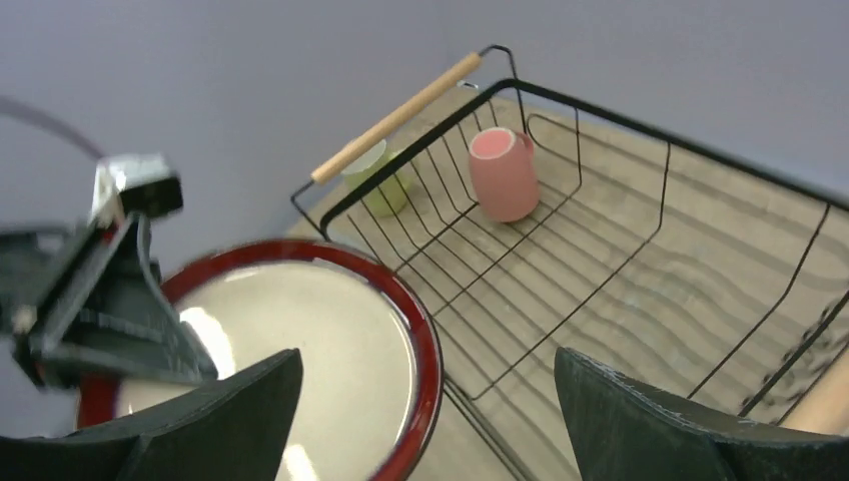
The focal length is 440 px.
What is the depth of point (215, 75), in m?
0.63
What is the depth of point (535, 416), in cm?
44.0
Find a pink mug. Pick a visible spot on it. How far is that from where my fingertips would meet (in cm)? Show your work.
Where the fingertips would meet: at (425, 353), depth ≈ 14.6 cm
Pink mug: at (505, 184), depth ≈ 55.6 cm
Ahead = object depth - fingertip depth = 55.6 - 14.6 = 41.0 cm
Right of the fingertips ≈ 9.6 cm
Down from the fingertips ≈ -11.4 cm
Distance = sqrt(ahead^2 + right^2 + down^2) = sqrt(41.0^2 + 9.6^2 + (-11.4)^2) = 43.6 cm
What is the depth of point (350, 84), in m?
0.77
